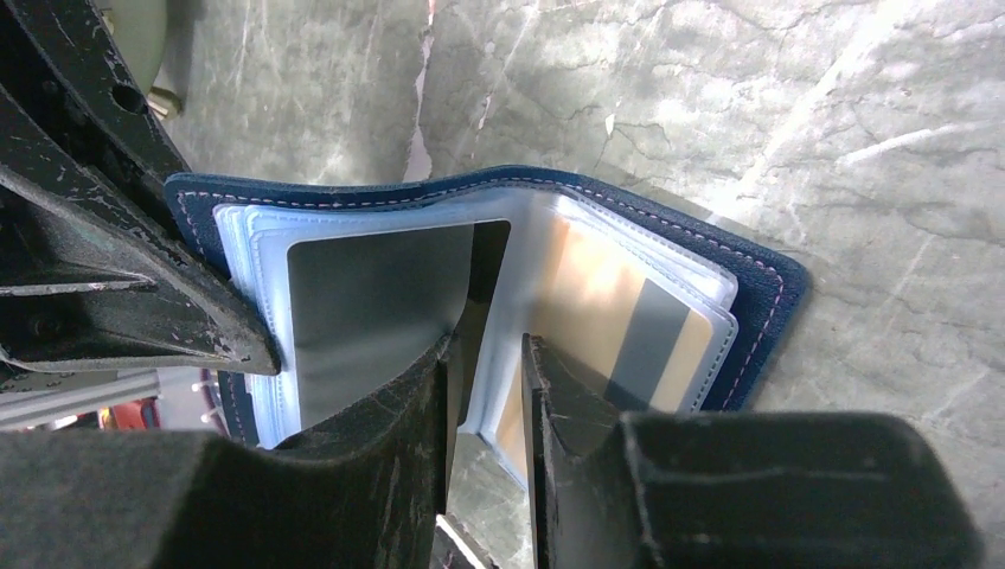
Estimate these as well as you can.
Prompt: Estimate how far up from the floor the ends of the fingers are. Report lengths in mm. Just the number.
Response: 18

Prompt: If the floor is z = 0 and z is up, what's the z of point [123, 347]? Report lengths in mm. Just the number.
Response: 96

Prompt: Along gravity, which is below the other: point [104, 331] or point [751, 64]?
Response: point [751, 64]

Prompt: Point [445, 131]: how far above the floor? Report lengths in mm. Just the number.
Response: 0

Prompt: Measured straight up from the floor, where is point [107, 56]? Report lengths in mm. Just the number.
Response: 90

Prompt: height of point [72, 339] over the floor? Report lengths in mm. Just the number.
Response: 106

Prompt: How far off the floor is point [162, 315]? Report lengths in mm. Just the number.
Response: 89

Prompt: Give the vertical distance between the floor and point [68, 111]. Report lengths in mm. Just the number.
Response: 100

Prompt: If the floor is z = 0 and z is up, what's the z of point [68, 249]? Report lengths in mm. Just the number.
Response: 104

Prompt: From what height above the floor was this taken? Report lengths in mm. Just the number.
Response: 114

